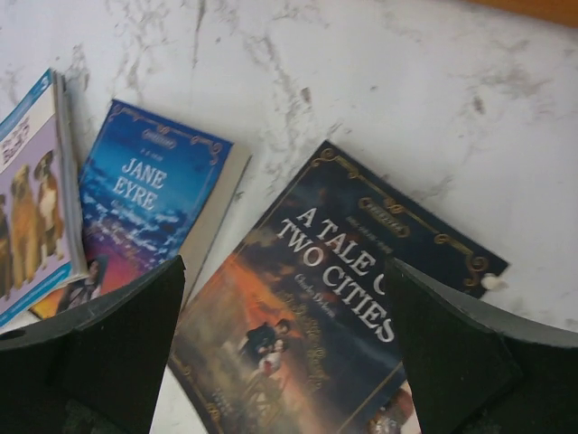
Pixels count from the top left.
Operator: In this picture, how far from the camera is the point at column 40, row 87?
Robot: About 36.5 centimeters
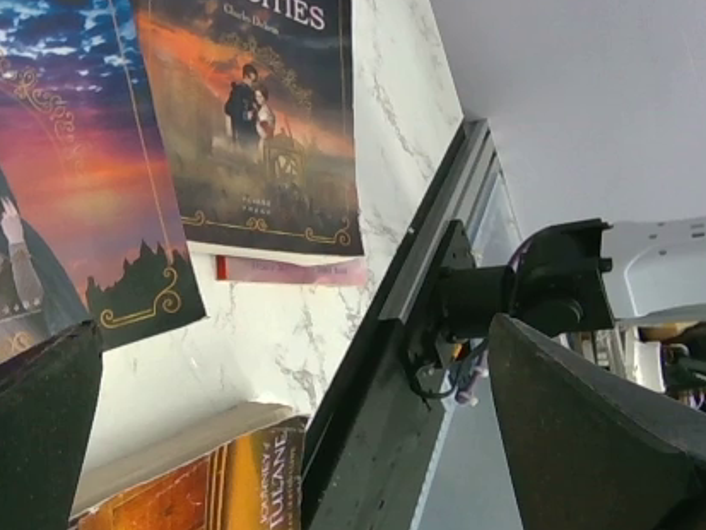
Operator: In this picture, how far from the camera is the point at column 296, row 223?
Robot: About 35.2 centimeters
